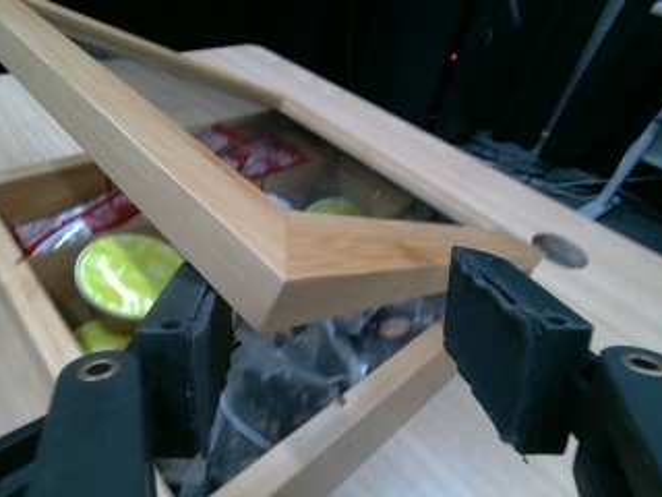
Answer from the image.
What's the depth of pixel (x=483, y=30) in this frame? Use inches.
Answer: 60.3 in
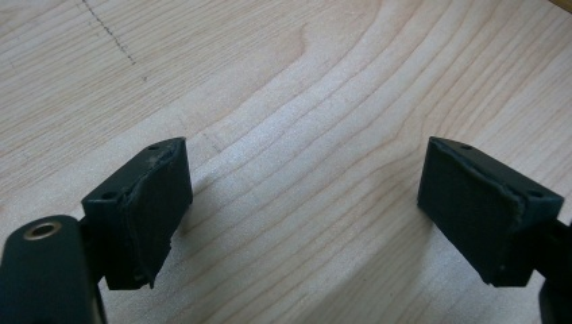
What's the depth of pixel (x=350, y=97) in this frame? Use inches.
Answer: 4.6 in
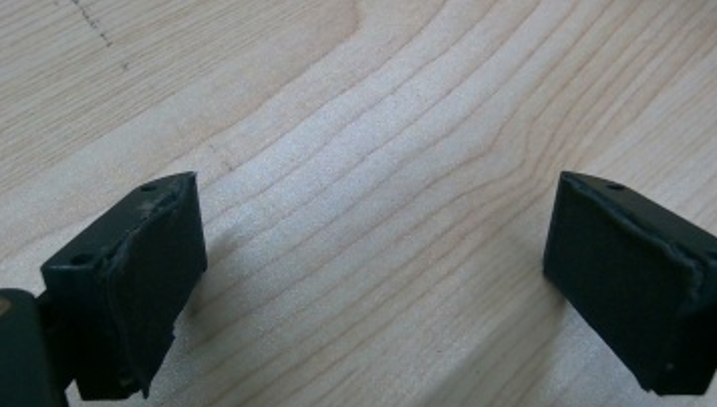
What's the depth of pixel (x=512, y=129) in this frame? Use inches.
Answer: 4.6 in
